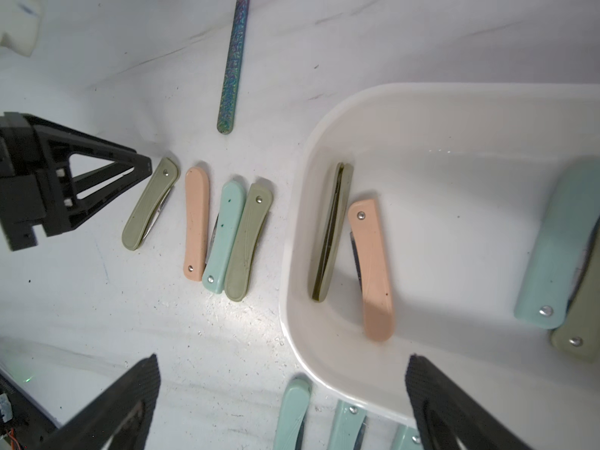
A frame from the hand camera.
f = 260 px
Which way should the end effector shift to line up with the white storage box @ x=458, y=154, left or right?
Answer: Right, as far as I can tell.
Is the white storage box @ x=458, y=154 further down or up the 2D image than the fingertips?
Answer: In the 2D image, the white storage box @ x=458, y=154 appears further up.
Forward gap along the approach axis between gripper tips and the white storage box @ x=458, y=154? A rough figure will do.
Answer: Something like 5 in.
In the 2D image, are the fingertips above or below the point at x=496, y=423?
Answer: In the 2D image, the fingertips are above the point at x=496, y=423.
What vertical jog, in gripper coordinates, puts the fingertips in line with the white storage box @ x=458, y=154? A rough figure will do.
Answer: It's 2 in up in the gripper's frame.
